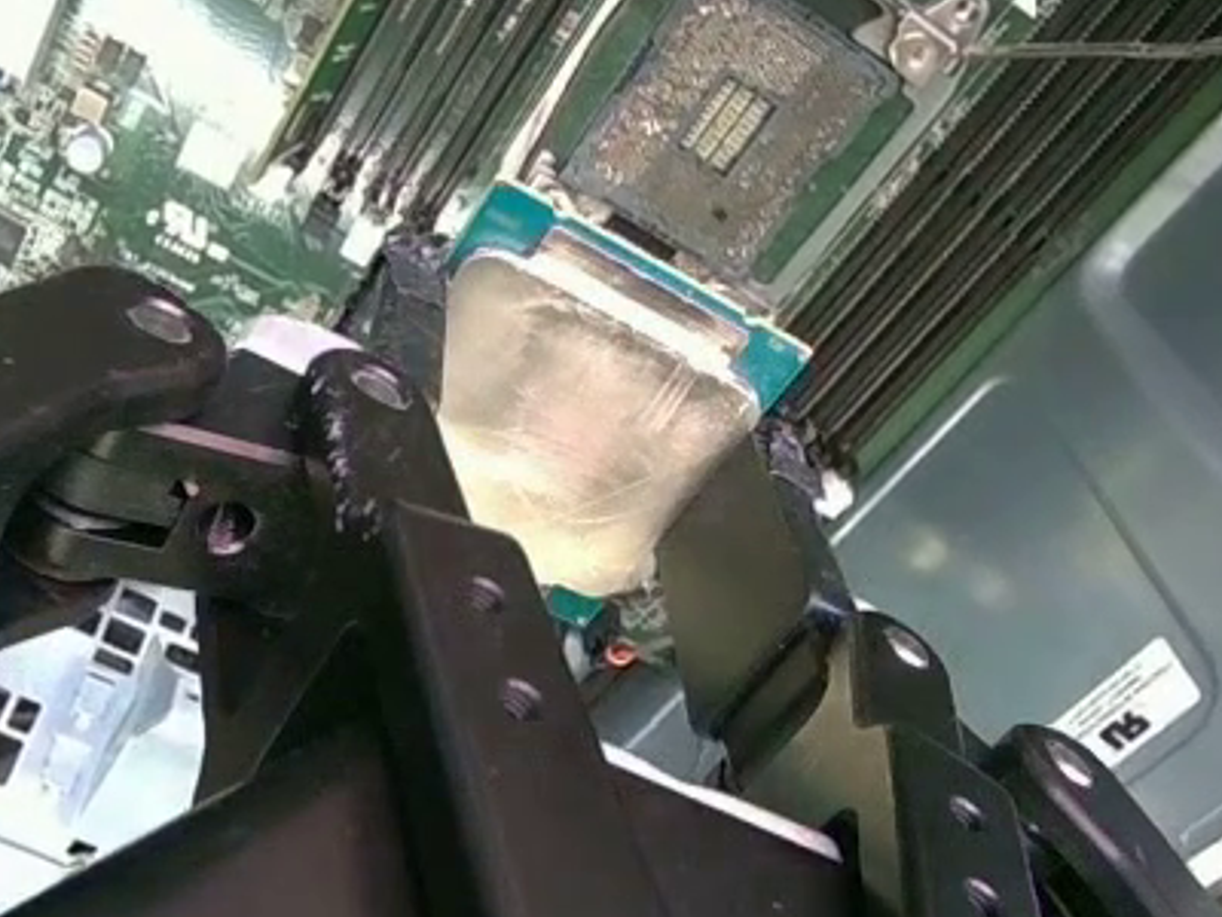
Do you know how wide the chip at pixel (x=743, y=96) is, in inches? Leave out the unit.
1.9
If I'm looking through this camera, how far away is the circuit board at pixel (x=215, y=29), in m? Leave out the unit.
0.261
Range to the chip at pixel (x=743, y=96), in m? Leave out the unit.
0.264
